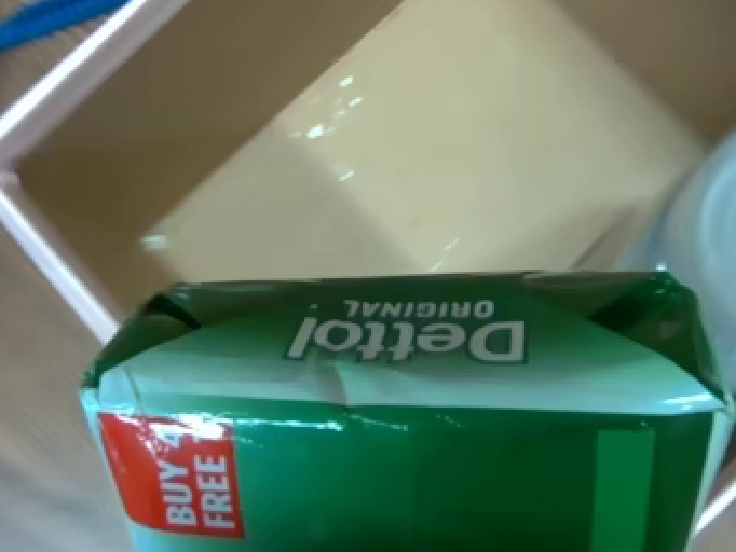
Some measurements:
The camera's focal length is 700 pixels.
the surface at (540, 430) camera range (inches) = 2.0
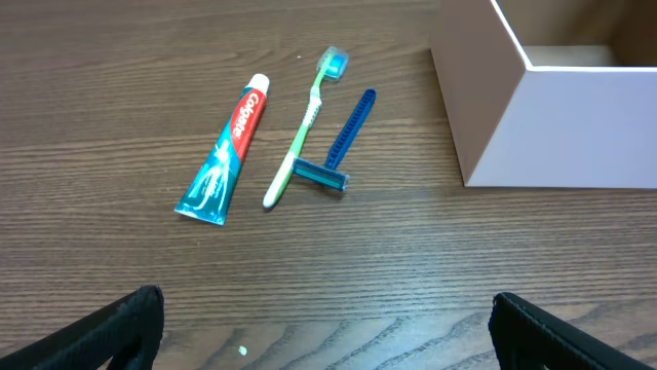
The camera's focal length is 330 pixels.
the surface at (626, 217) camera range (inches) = 9.1
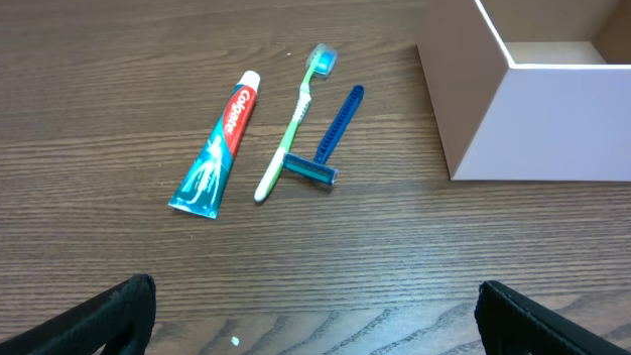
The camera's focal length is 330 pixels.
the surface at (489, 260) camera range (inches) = 8.3
